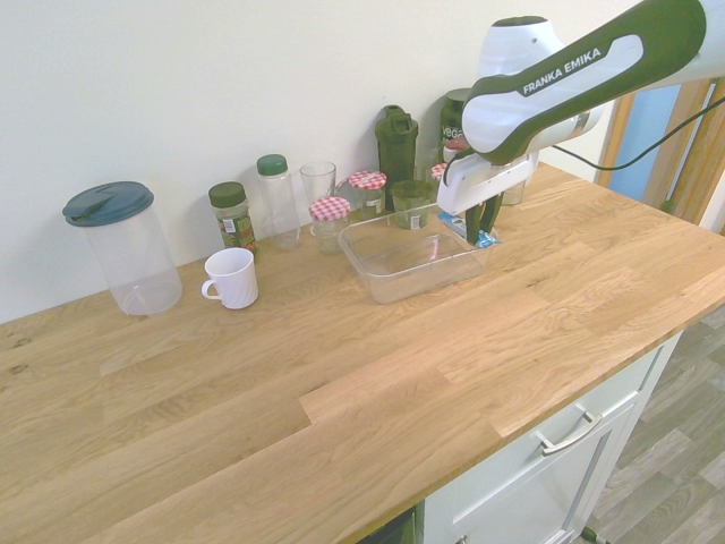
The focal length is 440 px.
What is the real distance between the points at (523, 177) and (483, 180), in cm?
10.6
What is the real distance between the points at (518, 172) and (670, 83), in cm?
34.3
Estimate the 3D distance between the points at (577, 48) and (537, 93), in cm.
5.2
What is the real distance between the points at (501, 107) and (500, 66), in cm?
12.4
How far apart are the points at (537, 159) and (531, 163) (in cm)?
1.1
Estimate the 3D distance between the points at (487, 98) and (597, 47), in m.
0.123
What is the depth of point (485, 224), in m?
0.777
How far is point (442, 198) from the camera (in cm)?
67.1
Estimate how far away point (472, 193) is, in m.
0.673
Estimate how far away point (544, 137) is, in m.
0.504
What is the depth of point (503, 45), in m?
0.549
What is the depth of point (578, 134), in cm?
53.9
